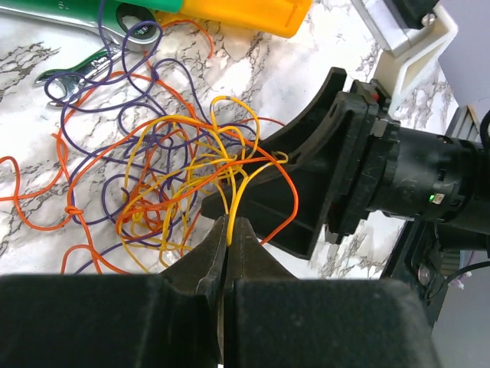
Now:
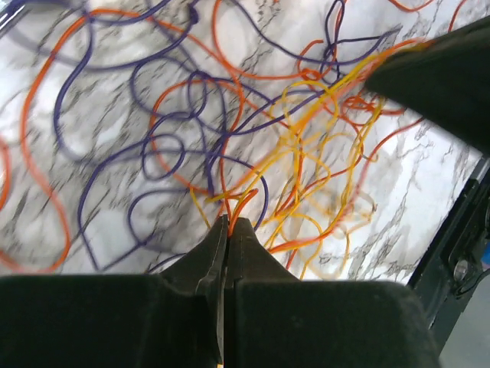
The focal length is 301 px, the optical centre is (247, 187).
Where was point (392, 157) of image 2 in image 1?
hidden
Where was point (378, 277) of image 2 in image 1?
[353, 267]
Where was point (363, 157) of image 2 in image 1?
hidden
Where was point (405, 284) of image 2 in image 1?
[377, 279]
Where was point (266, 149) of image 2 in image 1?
hidden
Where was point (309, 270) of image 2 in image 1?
hidden
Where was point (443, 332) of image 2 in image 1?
hidden
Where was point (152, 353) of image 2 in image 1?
on the gripper
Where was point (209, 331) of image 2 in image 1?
on the gripper
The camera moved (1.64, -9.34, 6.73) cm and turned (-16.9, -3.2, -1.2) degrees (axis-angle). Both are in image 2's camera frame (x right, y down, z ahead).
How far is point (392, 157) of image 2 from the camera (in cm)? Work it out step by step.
Same point in image 1: hidden, so can't triangulate
Depth by eye: about 26.6 cm
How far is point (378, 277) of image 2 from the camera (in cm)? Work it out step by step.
Same point in image 1: (353, 267)
Lens distortion: small
Without the rotation = (353, 267) rotated by (16.9, 3.2, 1.2) degrees = (368, 179)
Parallax in y = 179 - 277 = -98 px
Pixels from centre = 179 - 187 = -8 px
Depth = (focal length * move down - pixels from centre * move ahead) / parallax = (301 * (-9.34) - (-8) * 6.73) / (-98) = (-2811.34 - (-53.84)) / (-98) = -2757.5 / (-98) = 28.1 cm
